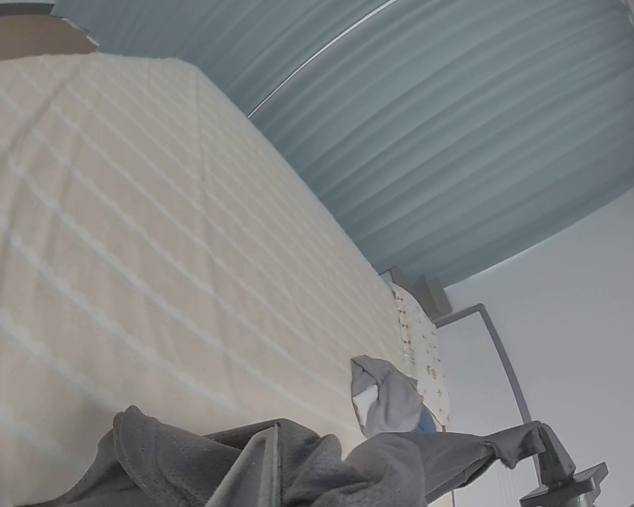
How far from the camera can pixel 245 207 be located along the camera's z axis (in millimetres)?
662

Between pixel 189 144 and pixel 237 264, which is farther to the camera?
pixel 189 144

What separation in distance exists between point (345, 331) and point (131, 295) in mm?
604

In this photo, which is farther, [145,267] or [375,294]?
[375,294]

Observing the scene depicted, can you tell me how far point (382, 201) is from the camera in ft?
5.146

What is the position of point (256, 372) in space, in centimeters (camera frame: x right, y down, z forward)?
(-9.9, 19.8, 40.3)

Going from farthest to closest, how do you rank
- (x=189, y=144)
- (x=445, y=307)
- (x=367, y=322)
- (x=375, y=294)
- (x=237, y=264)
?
(x=445, y=307)
(x=375, y=294)
(x=367, y=322)
(x=189, y=144)
(x=237, y=264)

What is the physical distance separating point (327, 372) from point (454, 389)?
1093 millimetres

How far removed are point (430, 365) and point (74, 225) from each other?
128.3cm

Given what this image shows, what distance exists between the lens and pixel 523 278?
4.961 ft

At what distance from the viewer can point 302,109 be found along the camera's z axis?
4.328 feet

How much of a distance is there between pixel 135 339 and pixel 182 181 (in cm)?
35.7

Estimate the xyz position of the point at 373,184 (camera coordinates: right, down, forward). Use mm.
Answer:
(322, -399, 1519)

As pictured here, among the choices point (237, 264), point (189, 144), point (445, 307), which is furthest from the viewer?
point (445, 307)

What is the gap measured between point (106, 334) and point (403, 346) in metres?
1.206

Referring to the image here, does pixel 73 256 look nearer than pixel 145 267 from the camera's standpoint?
Yes

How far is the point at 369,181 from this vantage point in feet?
4.956

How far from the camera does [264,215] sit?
72.6cm

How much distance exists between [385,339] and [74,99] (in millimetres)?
1206

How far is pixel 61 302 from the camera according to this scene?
21.1 cm

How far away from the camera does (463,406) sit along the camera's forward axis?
1.145 meters

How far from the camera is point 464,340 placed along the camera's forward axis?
1.446 metres

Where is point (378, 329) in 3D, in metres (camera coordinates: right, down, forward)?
(0.251, 0.298, 1.021)
